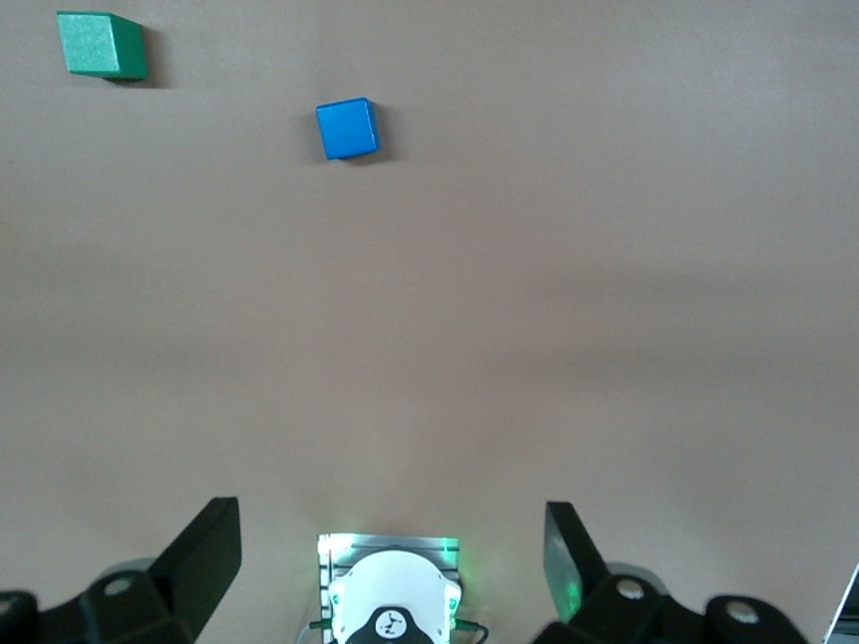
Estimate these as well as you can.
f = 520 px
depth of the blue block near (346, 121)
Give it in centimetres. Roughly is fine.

49

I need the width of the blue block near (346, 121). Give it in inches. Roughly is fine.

2

